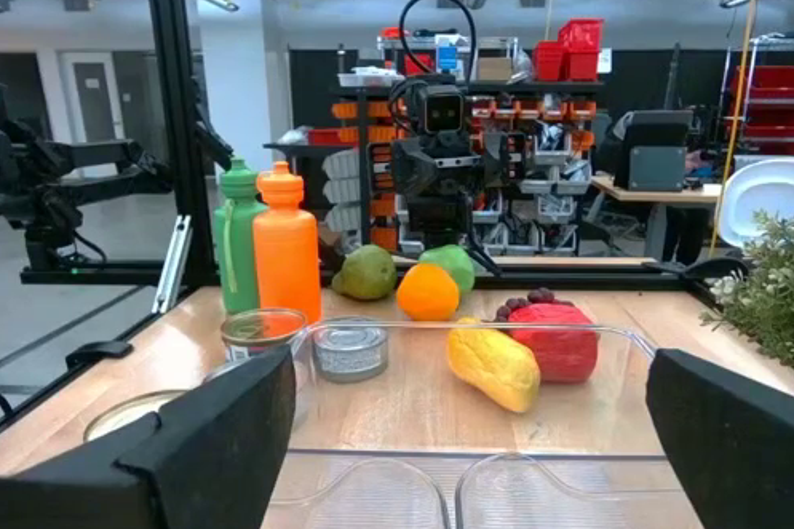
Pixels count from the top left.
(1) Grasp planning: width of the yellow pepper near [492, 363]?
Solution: 52mm
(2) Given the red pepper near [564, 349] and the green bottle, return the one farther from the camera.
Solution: the green bottle
